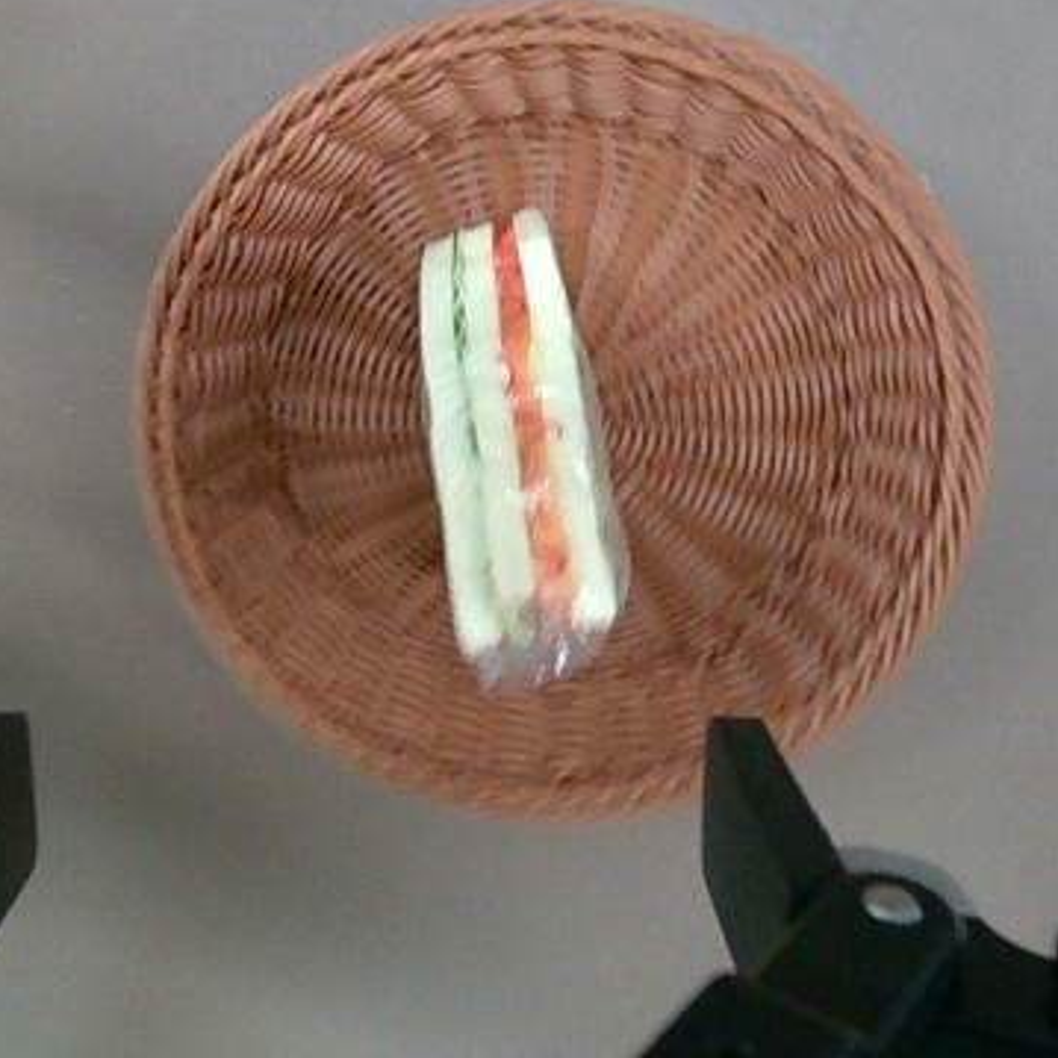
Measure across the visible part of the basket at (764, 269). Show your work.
Physical size: about 29.0 cm
Edges: (176, 570), (953, 243)
Size in pixels = sqrt((953 - 176)^2 + (570 - 243)^2) = 843 px
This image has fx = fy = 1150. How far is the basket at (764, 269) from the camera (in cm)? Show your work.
Distance from the camera = focal length * physical size / size in pixels = 1150 * 29.0 / 843 = 39.6 cm
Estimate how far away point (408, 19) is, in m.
0.420
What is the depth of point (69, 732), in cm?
49.6
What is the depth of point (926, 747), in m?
0.470
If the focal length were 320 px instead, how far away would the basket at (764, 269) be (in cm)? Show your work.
Distance from the camera = focal length * physical size / size in pixels = 320 * 29.0 / 843 = 11.0 cm
